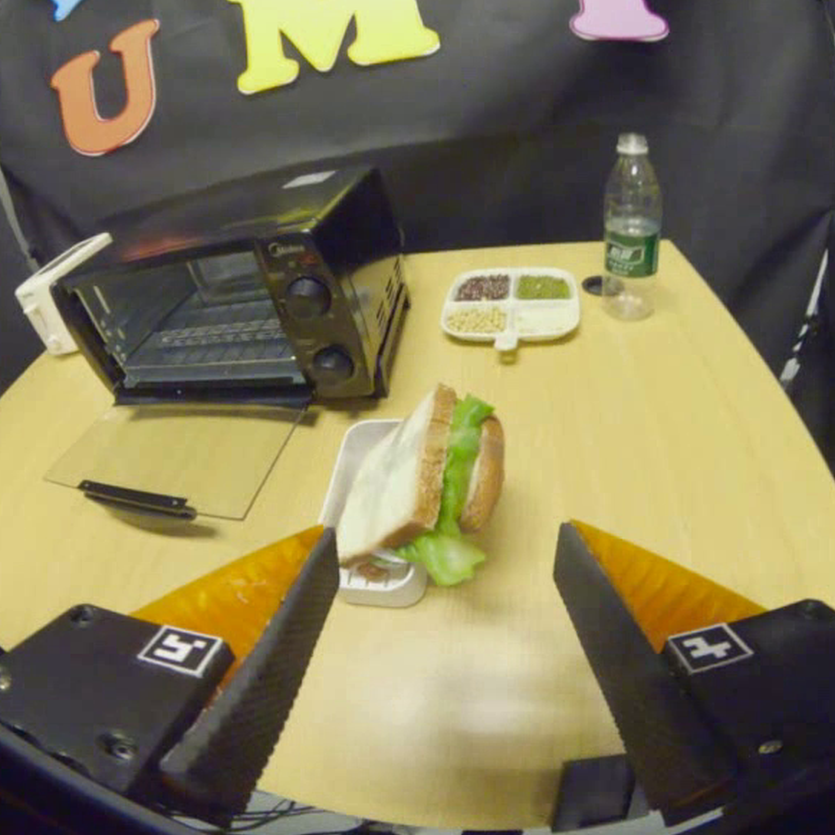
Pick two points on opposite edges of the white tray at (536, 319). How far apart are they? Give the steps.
Real span ~ 16.3 cm
Edge pixels: (441, 308), (579, 308)
Span in pixels = 579 - 441 = 138 px
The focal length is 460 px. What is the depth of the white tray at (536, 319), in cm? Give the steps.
Depth = focal length * real span / span in pixels = 460 * 16.3 / 138 = 54.3 cm
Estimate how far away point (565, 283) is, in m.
0.57
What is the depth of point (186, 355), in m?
0.50
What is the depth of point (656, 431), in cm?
35.9
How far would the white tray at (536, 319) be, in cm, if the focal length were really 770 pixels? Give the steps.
Depth = focal length * real span / span in pixels = 770 * 16.3 / 138 = 90.9 cm
